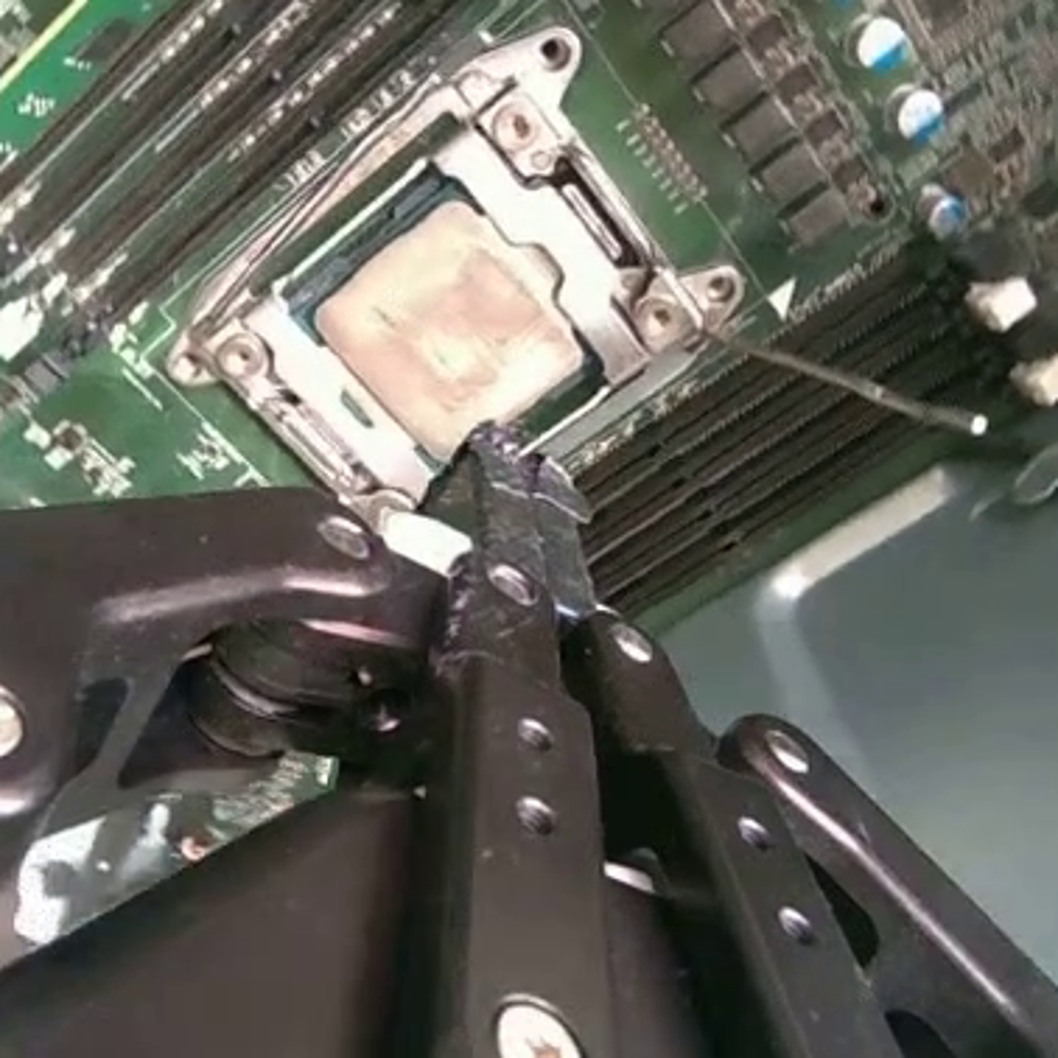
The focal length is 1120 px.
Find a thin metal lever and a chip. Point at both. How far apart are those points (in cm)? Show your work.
Thin metal lever: pixel (849, 382), depth ≈ 22.5 cm
Chip: pixel (443, 326), depth ≈ 21.8 cm
Gap in the image plane ≈ 8.3 cm
Depth gap = 22.5 - 21.8 = 0.7 cm
Straight-line distance = √(gap in the image plane² + depth gap²) = √(8.3² + 0.7²) = 8.3 cm
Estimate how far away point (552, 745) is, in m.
0.09
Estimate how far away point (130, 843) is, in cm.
31.9
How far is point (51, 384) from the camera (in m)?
0.21
